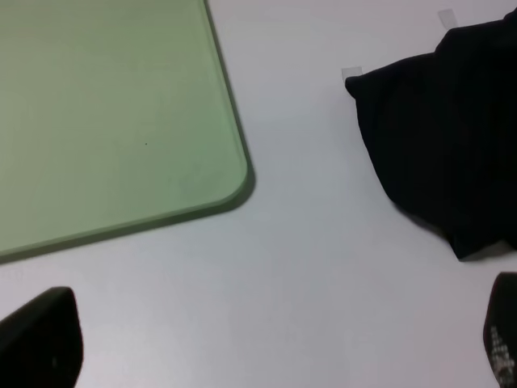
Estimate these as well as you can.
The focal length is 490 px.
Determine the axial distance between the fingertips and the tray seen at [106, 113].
Approx. 33.4 centimeters

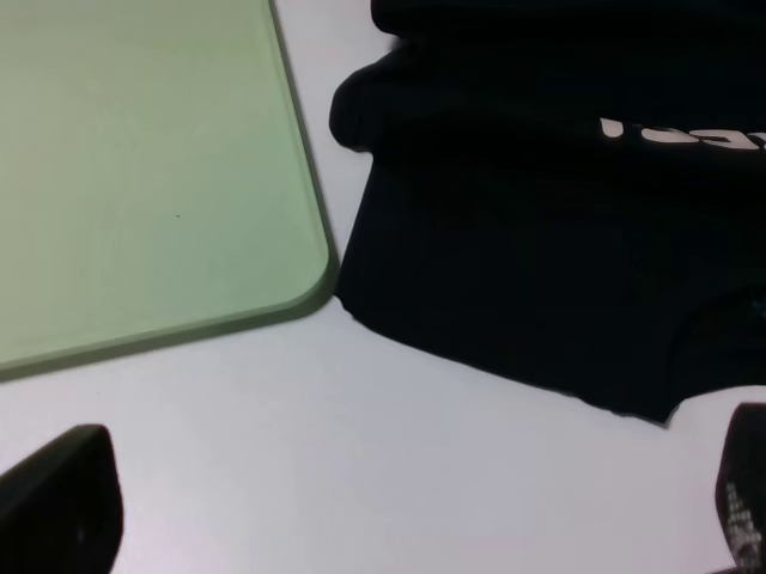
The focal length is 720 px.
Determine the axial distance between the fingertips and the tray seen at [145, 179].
Approx. 32.5 centimeters

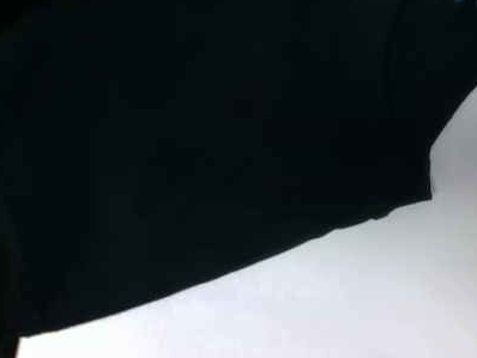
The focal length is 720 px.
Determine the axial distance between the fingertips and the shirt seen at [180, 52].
Approx. 19.0 centimeters

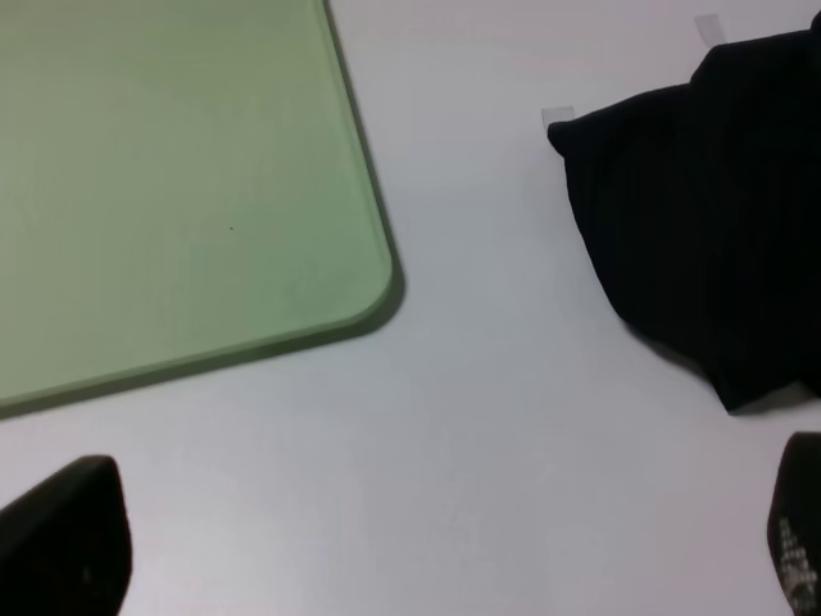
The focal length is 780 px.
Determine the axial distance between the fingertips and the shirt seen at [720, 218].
Approx. 29.3 centimeters

